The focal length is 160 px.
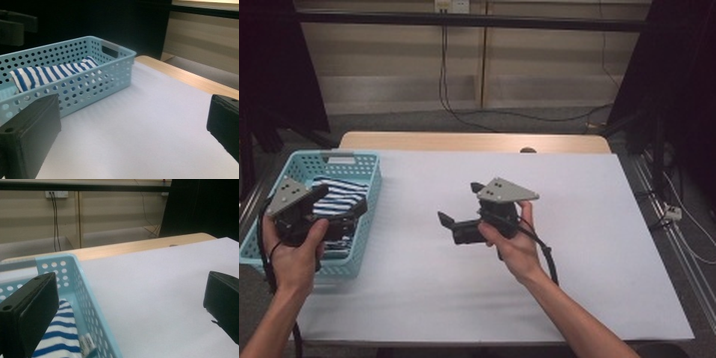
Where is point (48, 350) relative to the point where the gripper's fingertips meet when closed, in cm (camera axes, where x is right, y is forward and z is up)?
(-8.9, 7.3, -8.9)

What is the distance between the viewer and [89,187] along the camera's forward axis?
96.8 centimetres

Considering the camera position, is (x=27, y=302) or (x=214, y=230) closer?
(x=27, y=302)

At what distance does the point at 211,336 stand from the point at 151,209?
1.60m

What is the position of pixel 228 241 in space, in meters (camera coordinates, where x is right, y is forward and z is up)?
(0.412, 0.621, 0.103)

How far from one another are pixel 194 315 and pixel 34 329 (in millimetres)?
304

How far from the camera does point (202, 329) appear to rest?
0.929 ft

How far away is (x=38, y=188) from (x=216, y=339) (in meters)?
0.99

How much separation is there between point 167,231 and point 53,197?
1.02 meters

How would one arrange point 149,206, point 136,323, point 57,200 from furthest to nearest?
point 149,206 > point 57,200 > point 136,323

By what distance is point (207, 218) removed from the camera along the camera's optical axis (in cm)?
135.4

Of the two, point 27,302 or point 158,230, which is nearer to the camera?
point 27,302

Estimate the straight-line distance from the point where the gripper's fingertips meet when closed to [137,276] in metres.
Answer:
0.28

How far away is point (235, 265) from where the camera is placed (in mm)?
475

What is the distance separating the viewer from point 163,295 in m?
0.34

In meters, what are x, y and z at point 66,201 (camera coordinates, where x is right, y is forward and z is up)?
(-0.425, 1.291, 0.539)

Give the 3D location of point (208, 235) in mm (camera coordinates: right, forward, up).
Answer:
(384, 704, 140)

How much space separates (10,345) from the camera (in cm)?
5.8

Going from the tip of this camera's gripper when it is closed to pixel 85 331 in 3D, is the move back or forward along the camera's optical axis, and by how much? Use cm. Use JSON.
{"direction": "forward", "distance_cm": 13.6}

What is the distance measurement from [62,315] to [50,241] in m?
1.62

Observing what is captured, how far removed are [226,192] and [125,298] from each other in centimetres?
130.7

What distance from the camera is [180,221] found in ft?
4.76

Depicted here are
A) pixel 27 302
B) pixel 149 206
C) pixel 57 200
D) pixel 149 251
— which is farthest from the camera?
pixel 149 206

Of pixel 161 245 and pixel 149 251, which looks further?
pixel 161 245

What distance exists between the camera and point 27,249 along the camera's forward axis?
5.151 feet

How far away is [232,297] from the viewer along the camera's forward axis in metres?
0.07

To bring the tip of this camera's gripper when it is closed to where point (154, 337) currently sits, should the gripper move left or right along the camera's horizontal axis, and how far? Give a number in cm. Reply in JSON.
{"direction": "right", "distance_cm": 4.9}
